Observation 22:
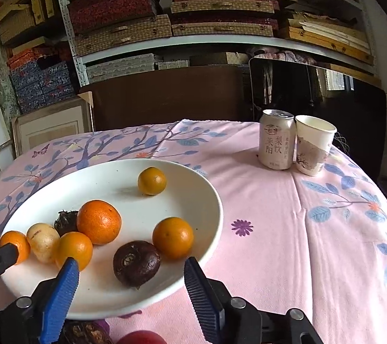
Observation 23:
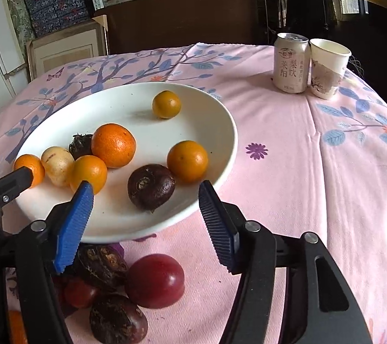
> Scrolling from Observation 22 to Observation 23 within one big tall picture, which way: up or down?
Down.
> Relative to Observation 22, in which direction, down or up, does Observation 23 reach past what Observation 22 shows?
Down.
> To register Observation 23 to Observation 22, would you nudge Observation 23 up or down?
Down.
